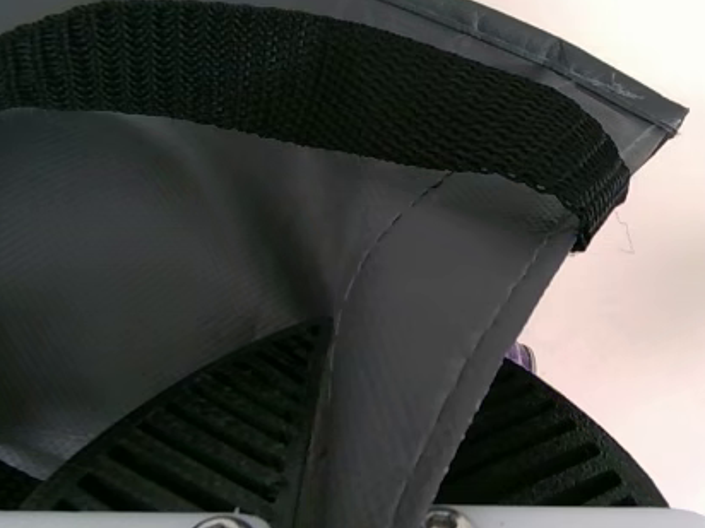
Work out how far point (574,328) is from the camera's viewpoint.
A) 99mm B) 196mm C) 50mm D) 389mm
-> D
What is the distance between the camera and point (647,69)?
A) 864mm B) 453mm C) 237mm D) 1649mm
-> B
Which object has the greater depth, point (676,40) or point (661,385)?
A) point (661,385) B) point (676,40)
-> B
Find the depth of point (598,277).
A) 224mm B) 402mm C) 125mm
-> B
